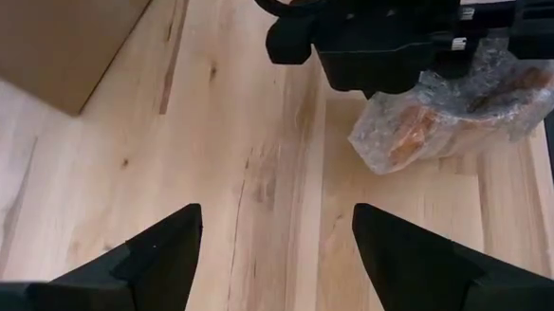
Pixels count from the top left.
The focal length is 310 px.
What's the forward offset of the bubble wrap seen at x=438, y=121 from the fingertips along the tool axis? Use a full sentence.

Along where the gripper points, the separation between its tips and the bubble wrap seen at x=438, y=121 is 10.0 centimetres.

Please say whether the bubble wrap seen at x=438, y=121 lies to the right of the robot's hand.

Yes.

Which direction along the image's vertical axis must the gripper shift to point at the bubble wrap seen at x=438, y=121? Use a full sentence.

For the fingers to point right at the bubble wrap seen at x=438, y=121, the wrist-cam view says move up.

